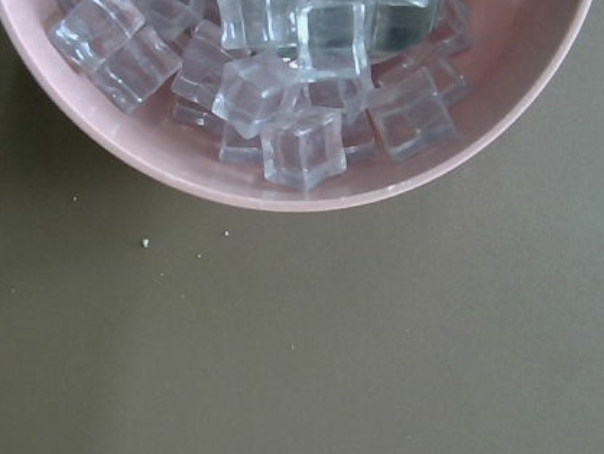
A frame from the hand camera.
### Out of the spot at pixel (311, 28) and the spot at pixel (334, 443), which one is the farther away?
spot at pixel (334, 443)

### I'd like the distance from the camera to the spot at pixel (587, 73). I need it in cm. Leave out the unit.
32.0

### Straight-line distance, the spot at pixel (570, 142) to the spot at pixel (311, 28) (cm)? Leave out the unit.
16.1

### Next, the distance between the spot at pixel (334, 443) and the spot at pixel (210, 425). I need it in cm. Leave out the unit.
5.9

### The spot at pixel (360, 434): more than 10 cm from the lens or not? Answer yes or no.
yes

### Are the camera and the spot at pixel (570, 142) separated by more than 70 cm? Answer yes or no.
no

### I want to know how far the spot at pixel (151, 405) is from the camera. I need it in cm. Leave out the unit.
31.0

### Tell me if the spot at pixel (210, 425) is nearer to the camera than 50 cm. Answer yes or no.
yes

